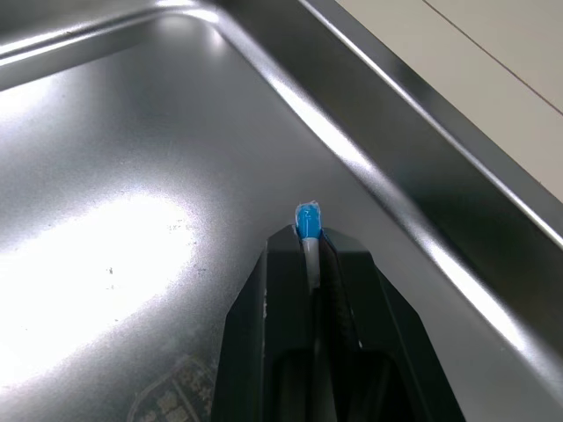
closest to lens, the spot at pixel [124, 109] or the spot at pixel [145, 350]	The spot at pixel [145, 350].
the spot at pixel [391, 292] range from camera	2.7in.
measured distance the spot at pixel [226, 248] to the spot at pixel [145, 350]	1.3in.
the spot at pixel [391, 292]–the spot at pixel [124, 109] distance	4.1in.
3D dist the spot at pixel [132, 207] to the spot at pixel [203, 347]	1.8in.
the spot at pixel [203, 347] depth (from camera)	3.5in.
